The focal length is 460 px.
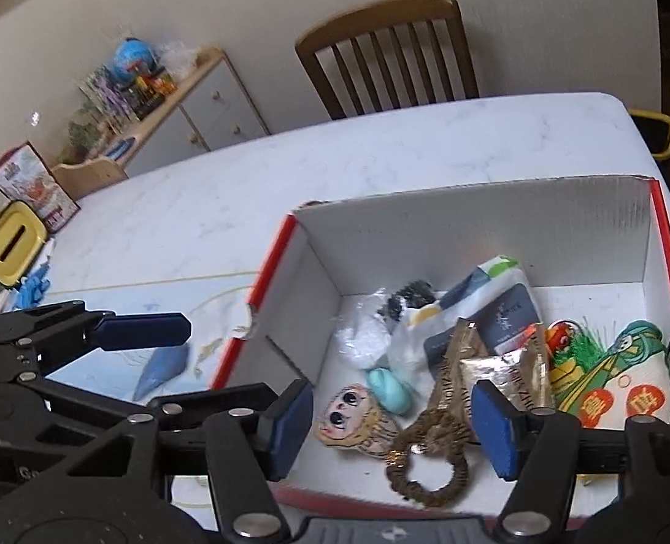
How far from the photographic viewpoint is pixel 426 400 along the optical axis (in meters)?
0.302

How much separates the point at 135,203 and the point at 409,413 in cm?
71.1

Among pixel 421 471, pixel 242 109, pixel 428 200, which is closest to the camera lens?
pixel 421 471

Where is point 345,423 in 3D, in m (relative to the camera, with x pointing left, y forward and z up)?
(-0.006, 0.310, -0.106)

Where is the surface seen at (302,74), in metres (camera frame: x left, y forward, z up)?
(0.113, 1.342, 0.614)

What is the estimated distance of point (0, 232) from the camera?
824 mm

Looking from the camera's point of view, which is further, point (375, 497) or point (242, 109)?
point (242, 109)

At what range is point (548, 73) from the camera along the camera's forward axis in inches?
44.26

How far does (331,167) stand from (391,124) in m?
0.108

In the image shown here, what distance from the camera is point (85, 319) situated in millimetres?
211

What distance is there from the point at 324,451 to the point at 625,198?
28.6cm

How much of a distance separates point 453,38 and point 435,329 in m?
0.960

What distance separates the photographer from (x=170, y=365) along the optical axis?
479 mm

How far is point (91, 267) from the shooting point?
74.6 cm

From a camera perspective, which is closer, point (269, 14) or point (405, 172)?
point (405, 172)

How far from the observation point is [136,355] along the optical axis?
20.42 inches

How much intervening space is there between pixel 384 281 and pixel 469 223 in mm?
105

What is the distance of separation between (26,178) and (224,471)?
1.095m

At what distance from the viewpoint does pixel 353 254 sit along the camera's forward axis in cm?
38.7

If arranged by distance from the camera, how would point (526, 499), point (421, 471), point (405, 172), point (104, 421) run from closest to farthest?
point (526, 499) < point (104, 421) < point (421, 471) < point (405, 172)

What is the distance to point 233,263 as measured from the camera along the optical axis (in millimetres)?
553

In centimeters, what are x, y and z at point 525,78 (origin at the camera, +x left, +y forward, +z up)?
(-53.4, 116.0, 56.4)

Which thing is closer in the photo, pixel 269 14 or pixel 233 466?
pixel 233 466
